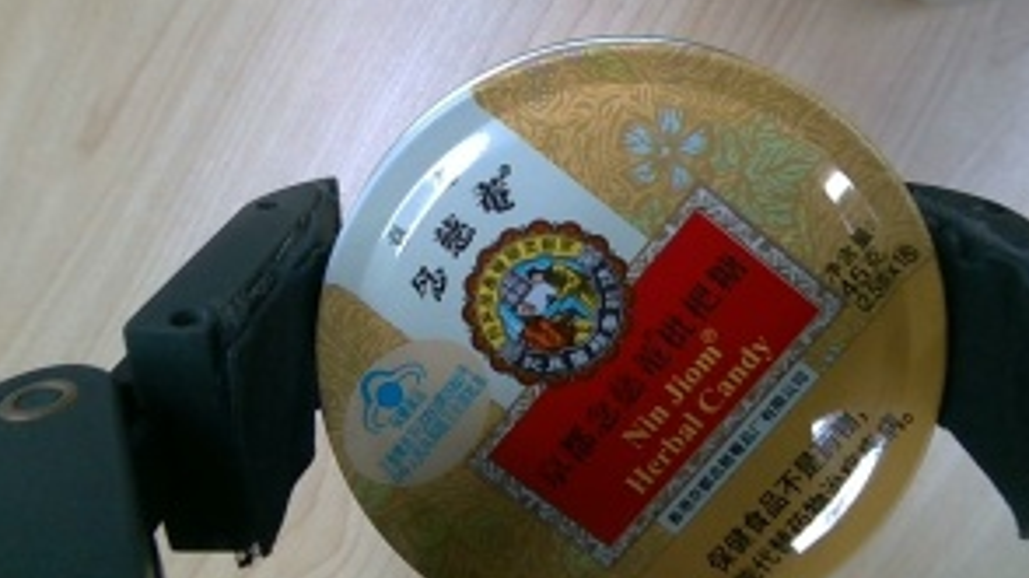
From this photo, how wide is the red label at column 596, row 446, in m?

0.014 m

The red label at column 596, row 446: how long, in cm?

3.5 cm

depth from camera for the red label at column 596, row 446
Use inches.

3.3 in

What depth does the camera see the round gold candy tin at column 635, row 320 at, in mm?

82 mm

